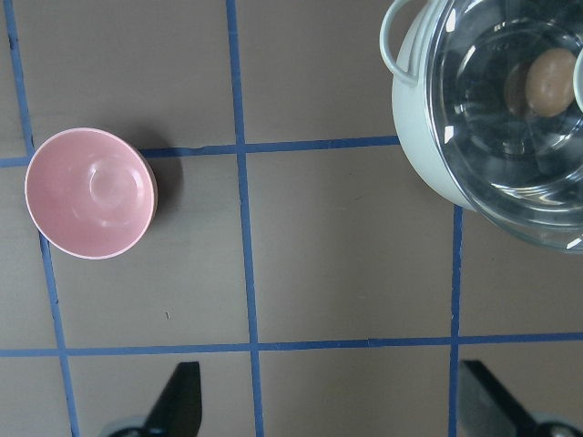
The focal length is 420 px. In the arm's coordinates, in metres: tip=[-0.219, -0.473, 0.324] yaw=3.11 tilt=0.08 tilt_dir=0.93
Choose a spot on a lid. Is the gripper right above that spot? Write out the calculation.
Lid: at (506, 114)
Spot straight below the gripper: (318, 221)
Error right in the image: about 0.184 m
Error up in the image: about 0.113 m
Image right, in the arm's axes = (cos(yaw), sin(yaw)) = (cos(3.11), sin(3.11)) = (-1.000, 0.032)
Image up, in the arm's axes = (-sin(yaw), cos(yaw)) = (-0.032, -1.000)
Move = error right * image right + error up * image up = 0.184 * (-1.000, 0.032) + 0.113 * (-0.032, -1.000) = (-0.188, -0.107) m
New position = tip + move = (-0.219, -0.473) + (-0.188, -0.107) = (-0.407, -0.580) m
Length of the move = sqrt((-0.188)^2 + (-0.107)^2) = 0.216 m
Lined up (within 0.02 m)? 0.216 >= 0.02, so no
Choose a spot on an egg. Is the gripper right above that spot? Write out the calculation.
Egg: at (549, 91)
Spot straight below the gripper: (318, 221)
Error right in the image: about 0.205 m
Error up in the image: about 0.130 m
Image right, in the arm's axes = (cos(yaw), sin(yaw)) = (cos(3.11), sin(3.11)) = (-1.000, 0.032)
Image up, in the arm's axes = (-sin(yaw), cos(yaw)) = (-0.032, -1.000)
Move = error right * image right + error up * image up = 0.205 * (-1.000, 0.032) + 0.130 * (-0.032, -1.000) = (-0.209, -0.123) m
New position = tip + move = (-0.219, -0.473) + (-0.209, -0.123) = (-0.428, -0.596) m
Length of the move = sqrt((-0.209)^2 + (-0.123)^2) = 0.243 m
Lined up (within 0.02 m)? 0.243 >= 0.02, so no
